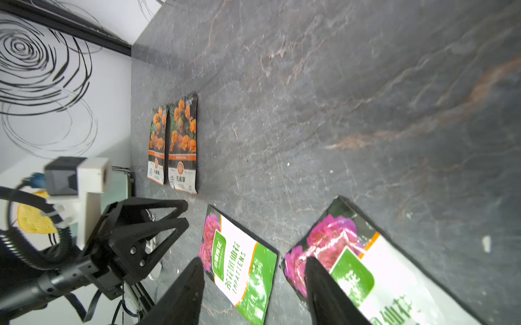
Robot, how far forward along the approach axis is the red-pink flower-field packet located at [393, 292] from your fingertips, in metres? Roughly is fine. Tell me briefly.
0.02 meters along the approach axis.
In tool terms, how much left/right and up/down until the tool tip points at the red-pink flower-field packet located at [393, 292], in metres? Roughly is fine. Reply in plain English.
Needs 0.10 meters right and 0.06 meters down to point at the red-pink flower-field packet located at [393, 292].
